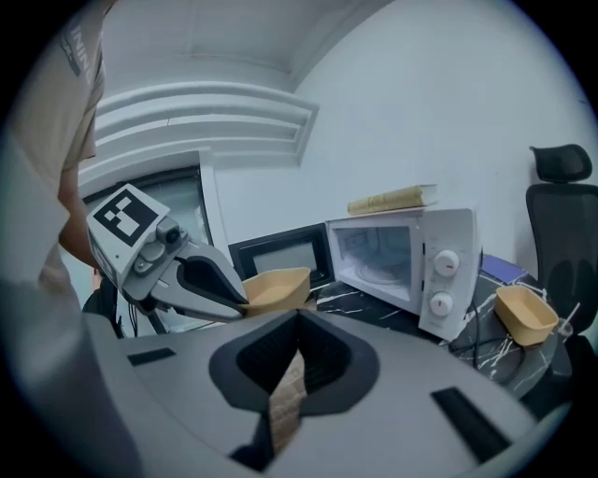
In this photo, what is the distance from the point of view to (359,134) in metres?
0.808

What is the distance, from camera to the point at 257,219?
1.268 metres

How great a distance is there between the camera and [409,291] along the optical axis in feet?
0.951

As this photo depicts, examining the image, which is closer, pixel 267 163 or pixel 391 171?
pixel 391 171

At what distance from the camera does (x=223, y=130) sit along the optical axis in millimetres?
1023

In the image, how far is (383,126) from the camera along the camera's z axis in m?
0.654

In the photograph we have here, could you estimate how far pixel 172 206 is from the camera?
108.6cm

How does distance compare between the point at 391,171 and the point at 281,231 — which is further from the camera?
the point at 391,171

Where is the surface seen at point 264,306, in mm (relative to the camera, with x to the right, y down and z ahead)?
(-40, 76, 145)

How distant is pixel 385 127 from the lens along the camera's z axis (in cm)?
64.8

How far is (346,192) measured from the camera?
104.1 cm

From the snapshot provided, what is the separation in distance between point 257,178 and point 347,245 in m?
1.117

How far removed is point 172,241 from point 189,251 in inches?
1.00

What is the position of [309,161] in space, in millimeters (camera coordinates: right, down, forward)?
(92, -776, 1323)

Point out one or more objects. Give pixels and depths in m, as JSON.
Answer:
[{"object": "container", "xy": [276, 288], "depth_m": 0.292}, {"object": "empty microwave", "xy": [401, 257], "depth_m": 0.479}]

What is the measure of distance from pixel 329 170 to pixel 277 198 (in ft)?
1.852

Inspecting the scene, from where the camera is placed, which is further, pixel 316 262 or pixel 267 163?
pixel 267 163

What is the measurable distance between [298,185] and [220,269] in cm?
144.8
